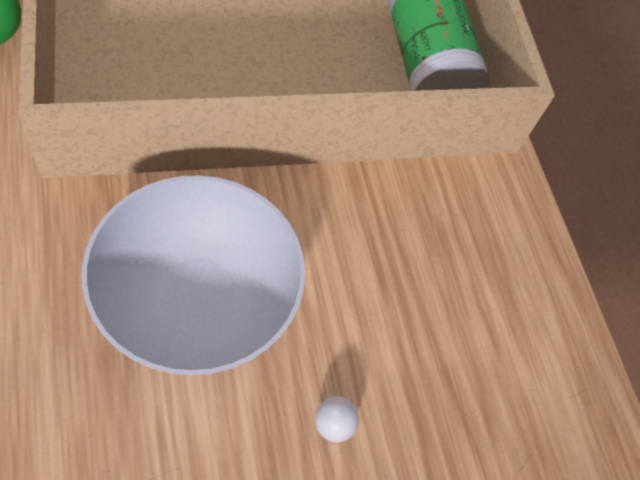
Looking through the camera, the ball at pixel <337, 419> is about 45cm away.
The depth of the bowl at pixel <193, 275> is 51cm.
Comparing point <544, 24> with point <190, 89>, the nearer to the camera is point <190, 89>.
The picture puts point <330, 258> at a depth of 54cm.
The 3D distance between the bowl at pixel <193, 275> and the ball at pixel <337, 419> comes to 15cm.
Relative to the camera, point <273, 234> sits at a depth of 50cm.
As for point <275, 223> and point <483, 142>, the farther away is point <483, 142>.
